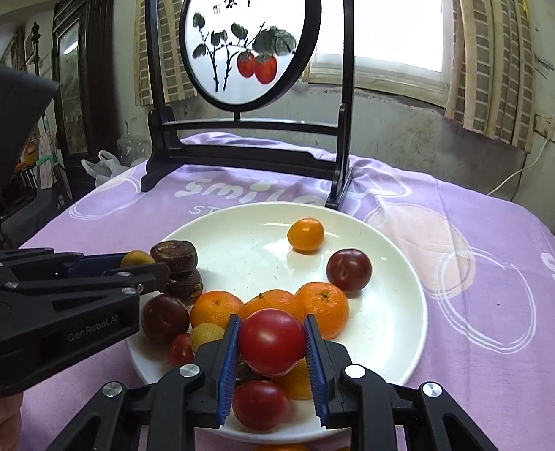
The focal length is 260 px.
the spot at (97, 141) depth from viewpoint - 46 inches.
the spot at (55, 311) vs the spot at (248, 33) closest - The spot at (55, 311).
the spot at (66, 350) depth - 2 inches.
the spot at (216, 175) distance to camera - 18 inches.
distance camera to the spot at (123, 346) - 7 inches.
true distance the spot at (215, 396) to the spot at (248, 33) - 16 inches.
